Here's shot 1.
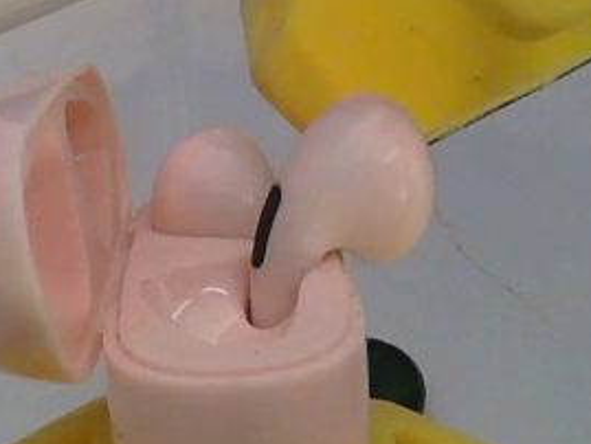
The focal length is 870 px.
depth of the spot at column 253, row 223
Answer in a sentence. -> The camera is 8.3 centimeters from the spot at column 253, row 223.
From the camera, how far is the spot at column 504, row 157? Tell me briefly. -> It's about 51.1 centimeters away.
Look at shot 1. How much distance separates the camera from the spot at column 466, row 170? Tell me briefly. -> Depth: 49.6 centimeters.
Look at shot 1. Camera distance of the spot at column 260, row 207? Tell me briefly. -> Roughly 8.3 centimeters from the viewpoint.
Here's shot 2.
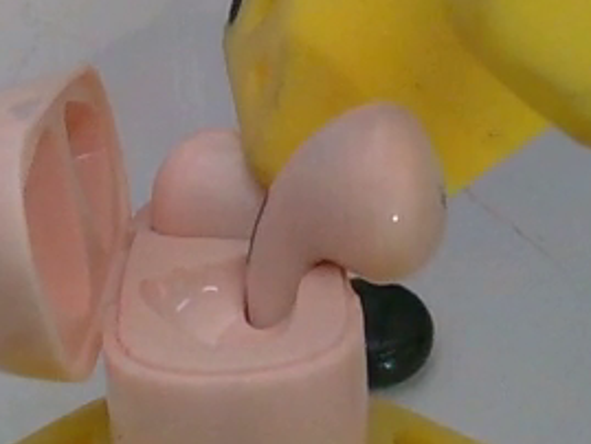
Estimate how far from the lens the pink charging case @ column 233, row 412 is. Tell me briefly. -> It's 6.0 centimeters away.
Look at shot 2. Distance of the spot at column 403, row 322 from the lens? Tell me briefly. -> It's roughly 33.6 centimeters from the lens.
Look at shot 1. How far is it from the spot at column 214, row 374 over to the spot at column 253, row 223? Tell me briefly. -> About 2.6 centimeters.
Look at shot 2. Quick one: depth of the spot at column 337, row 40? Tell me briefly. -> Around 9.0 centimeters.
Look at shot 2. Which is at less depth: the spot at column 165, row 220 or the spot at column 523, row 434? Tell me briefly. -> Going with the spot at column 165, row 220.
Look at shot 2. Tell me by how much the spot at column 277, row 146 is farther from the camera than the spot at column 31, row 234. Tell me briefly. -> 2.2 centimeters, approximately.
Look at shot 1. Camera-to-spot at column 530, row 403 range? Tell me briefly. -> 34.8 centimeters from the camera.
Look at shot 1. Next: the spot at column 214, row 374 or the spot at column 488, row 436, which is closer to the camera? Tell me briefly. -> Closer: the spot at column 214, row 374
